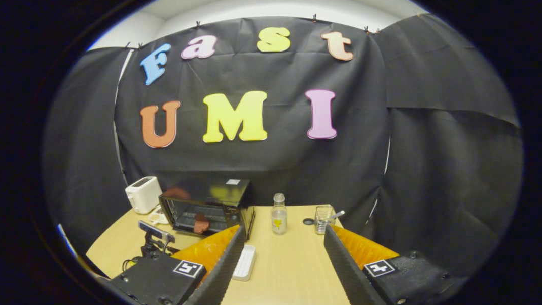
Query: I'd like the distance from the camera to the meat @ (201, 223).
Result: 55.6 centimetres
Query: How far apart, point to point, are pixel (316, 147) and the oven @ (210, 204)?
Result: 60.7 centimetres
Query: Report the depth value at the oven @ (210, 204).
Result: 48.8 centimetres
Query: If I drew a straight line from the meat @ (201, 223) to pixel (147, 130), how long would it be?
Result: 76.1 centimetres
Query: the depth at pixel (415, 167)?
Result: 56.6 centimetres
